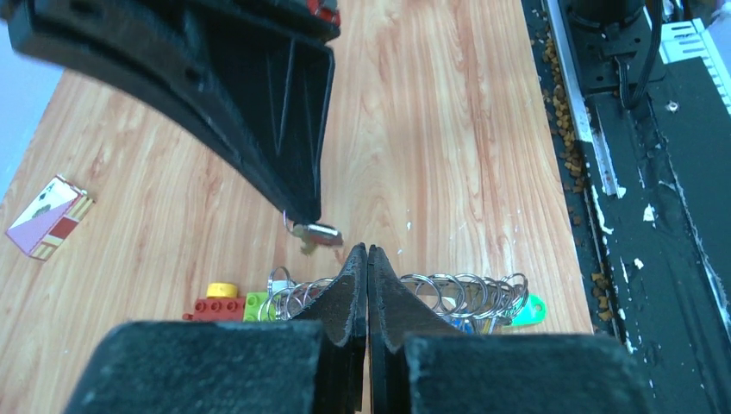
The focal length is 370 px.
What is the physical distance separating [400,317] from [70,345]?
0.46 meters

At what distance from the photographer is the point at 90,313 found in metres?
0.40

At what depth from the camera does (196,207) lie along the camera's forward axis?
421 mm

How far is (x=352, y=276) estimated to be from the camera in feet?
0.36

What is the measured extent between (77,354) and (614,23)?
63.9 centimetres

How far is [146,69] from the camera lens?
0.419 ft

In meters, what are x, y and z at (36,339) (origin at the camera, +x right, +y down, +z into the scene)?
(-0.365, 0.140, 0.402)

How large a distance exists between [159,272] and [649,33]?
1.809ft

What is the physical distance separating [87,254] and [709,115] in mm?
649

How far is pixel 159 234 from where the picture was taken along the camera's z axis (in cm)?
41.9

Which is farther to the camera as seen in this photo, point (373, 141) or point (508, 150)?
point (373, 141)

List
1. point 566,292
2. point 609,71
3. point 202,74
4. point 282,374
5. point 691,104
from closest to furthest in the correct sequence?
point 282,374 → point 202,74 → point 566,292 → point 691,104 → point 609,71

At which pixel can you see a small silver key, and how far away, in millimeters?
[316,234], 182 millimeters

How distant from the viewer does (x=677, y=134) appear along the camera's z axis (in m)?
0.32

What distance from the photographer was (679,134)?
1.036 feet

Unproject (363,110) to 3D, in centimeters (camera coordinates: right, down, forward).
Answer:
(-1.0, -11.2, 41.8)

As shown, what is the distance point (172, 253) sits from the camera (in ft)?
1.32
